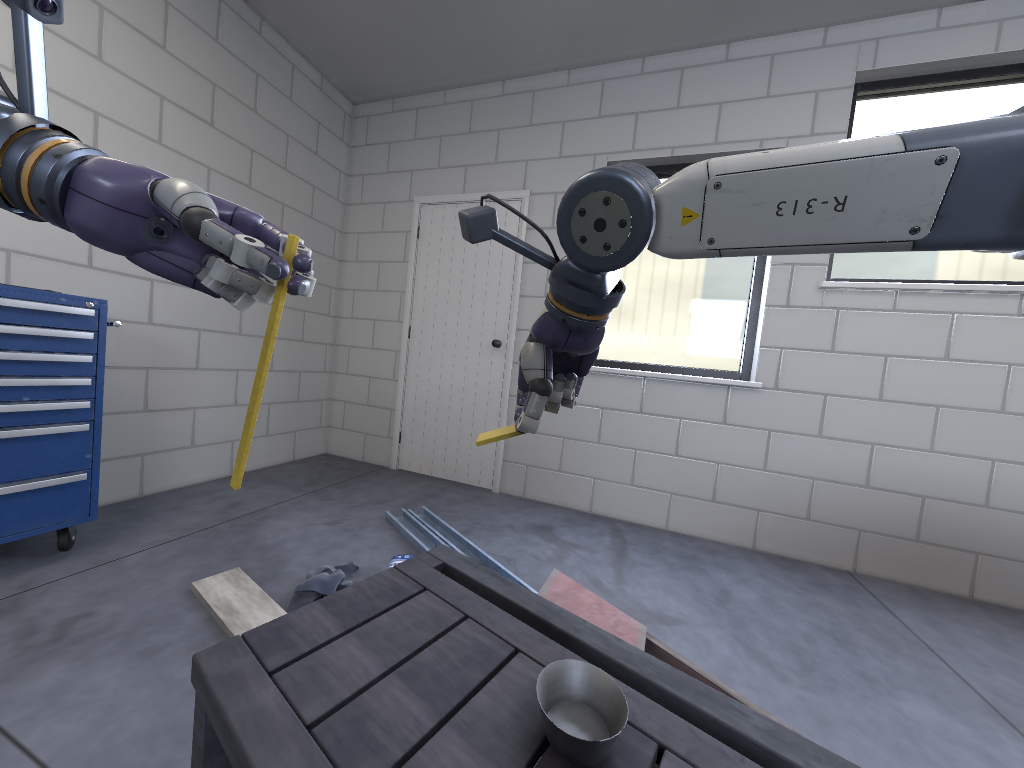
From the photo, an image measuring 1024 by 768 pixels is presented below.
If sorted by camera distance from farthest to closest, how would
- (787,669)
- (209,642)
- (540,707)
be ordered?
(787,669)
(209,642)
(540,707)

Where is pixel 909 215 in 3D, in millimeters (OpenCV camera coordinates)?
(206, -87, 191)

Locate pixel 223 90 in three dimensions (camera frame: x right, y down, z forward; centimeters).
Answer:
(-161.9, -164.7, 207.4)

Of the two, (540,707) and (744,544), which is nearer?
(540,707)

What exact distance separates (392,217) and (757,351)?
263.7cm

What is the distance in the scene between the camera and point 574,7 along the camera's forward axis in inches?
77.03

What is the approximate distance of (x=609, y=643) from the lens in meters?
0.601

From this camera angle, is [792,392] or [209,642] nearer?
[209,642]

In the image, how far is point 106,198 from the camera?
243mm

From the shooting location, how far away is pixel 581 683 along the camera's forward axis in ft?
1.620

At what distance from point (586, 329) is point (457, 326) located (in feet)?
7.880

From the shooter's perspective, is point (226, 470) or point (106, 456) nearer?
point (106, 456)

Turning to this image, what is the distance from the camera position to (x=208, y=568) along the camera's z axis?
1400 millimetres

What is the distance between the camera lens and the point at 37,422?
125.8 centimetres

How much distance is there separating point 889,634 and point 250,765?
2.103 metres

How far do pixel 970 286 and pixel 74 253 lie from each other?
4045 mm

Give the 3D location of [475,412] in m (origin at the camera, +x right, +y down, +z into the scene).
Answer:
(-0.258, 0.201, 2.610)

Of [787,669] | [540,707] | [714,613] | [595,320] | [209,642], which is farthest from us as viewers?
[714,613]

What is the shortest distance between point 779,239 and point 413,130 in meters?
3.227

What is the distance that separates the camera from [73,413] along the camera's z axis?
1.336 m

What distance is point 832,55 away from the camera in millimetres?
1912

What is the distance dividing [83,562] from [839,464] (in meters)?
3.339

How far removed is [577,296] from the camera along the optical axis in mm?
293
